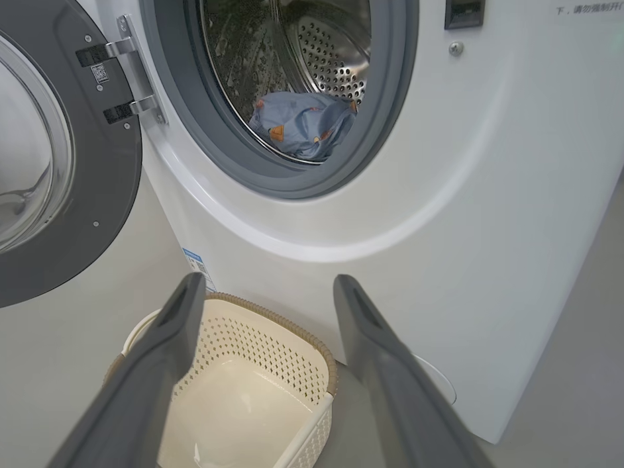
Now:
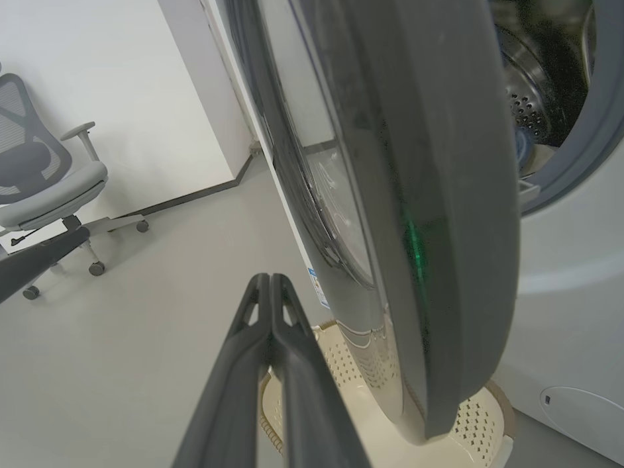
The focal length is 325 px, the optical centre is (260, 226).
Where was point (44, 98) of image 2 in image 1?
out of view
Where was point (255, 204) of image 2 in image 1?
hidden
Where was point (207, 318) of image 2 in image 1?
[79, 303]
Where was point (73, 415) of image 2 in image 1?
out of view
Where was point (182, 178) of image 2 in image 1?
hidden
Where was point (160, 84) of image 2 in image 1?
hidden
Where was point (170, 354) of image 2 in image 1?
[31, 344]
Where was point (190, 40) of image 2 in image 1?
hidden
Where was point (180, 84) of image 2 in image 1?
hidden
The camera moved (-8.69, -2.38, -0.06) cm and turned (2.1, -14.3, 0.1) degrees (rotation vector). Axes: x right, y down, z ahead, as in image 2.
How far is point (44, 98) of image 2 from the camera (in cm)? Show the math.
In image 1: out of view, so can't triangulate
Depth ~ 154.4 cm
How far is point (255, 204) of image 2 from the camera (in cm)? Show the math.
In image 1: hidden, so can't triangulate
Depth ~ 133.5 cm
